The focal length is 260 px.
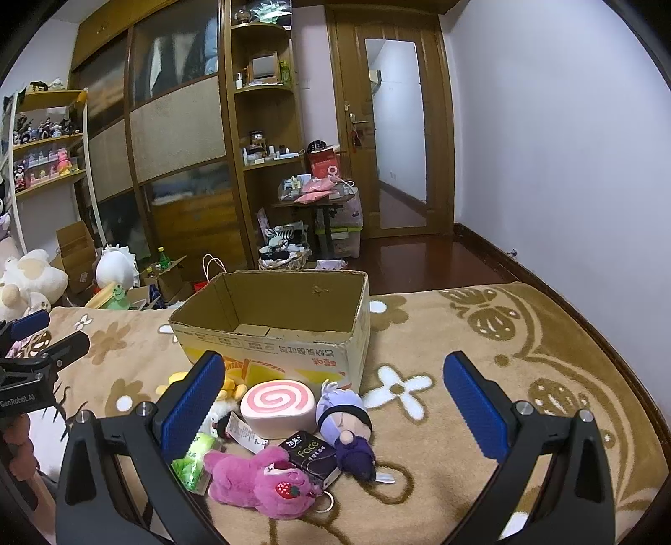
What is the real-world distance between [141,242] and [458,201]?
248.1 centimetres

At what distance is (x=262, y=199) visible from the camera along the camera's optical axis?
149.1 centimetres

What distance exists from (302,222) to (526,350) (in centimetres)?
146.7

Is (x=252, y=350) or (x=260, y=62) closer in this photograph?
(x=252, y=350)

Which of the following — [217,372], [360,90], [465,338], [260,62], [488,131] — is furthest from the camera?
[360,90]

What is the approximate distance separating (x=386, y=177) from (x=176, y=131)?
151.9 centimetres

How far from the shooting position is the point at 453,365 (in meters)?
0.091

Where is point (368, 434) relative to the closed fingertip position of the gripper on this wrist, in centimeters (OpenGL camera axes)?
(3.2, -11.6, -8.9)

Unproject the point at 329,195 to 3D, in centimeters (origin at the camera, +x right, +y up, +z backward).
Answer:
(-2.2, 38.9, -117.2)

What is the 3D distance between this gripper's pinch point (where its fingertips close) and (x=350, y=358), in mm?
126

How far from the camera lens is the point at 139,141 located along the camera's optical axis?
1040 millimetres

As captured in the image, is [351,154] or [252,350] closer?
[252,350]

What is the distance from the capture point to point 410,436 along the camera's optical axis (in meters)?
0.234

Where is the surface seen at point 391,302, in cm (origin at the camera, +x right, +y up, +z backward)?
(10.2, -4.4, -46.1)

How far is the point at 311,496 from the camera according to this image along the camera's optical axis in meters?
0.162

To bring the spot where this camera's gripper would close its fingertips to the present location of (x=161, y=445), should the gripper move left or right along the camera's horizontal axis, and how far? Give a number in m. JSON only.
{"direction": "left", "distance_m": 0.051}

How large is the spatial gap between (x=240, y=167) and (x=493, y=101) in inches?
63.17

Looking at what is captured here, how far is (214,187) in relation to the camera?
1.315 metres

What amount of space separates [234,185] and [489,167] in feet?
5.285

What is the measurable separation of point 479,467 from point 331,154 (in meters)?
1.758

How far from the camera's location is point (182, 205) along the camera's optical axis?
4.406 ft

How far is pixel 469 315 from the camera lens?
402 mm

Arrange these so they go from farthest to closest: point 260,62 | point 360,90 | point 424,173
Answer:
point 424,173 → point 360,90 → point 260,62

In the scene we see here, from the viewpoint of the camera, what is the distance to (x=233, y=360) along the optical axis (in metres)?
0.285

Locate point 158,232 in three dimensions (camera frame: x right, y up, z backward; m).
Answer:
(-1.149, 0.298, -1.385)

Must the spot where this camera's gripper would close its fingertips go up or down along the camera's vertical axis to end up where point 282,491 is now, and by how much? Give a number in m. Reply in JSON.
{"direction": "down", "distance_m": 0.132}

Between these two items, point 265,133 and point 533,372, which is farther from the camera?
point 265,133
